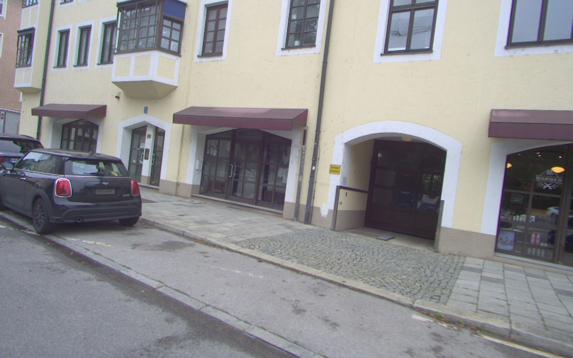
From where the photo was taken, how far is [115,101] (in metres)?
14.5

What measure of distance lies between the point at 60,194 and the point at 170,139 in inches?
290

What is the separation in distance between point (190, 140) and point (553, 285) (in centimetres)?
1107

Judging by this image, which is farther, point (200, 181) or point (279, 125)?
point (200, 181)

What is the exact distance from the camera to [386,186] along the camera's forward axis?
13940 mm

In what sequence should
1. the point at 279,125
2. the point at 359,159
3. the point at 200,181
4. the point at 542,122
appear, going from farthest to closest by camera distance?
the point at 200,181 > the point at 359,159 > the point at 279,125 > the point at 542,122

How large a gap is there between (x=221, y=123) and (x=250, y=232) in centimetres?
420

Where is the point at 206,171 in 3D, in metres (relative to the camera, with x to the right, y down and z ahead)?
(-3.03, -0.28, 12.54)

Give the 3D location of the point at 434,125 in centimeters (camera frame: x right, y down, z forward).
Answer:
(362, -126, 797)

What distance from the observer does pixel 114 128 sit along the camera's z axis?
47.4ft

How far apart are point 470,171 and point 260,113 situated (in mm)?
5975

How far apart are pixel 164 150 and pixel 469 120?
35.5ft

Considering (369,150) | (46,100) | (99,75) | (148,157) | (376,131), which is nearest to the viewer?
(376,131)

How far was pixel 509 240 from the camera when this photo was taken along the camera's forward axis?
7514mm

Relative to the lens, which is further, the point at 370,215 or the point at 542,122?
the point at 370,215

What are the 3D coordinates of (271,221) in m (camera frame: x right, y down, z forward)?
(-0.42, 1.14, 9.08)

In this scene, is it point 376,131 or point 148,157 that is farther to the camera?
point 148,157

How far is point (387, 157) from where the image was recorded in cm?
1357

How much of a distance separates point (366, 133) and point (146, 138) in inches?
369

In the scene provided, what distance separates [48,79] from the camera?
17.5 meters

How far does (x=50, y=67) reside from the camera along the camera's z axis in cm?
1743

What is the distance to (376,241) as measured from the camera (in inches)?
328

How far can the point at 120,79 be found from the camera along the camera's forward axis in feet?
42.9
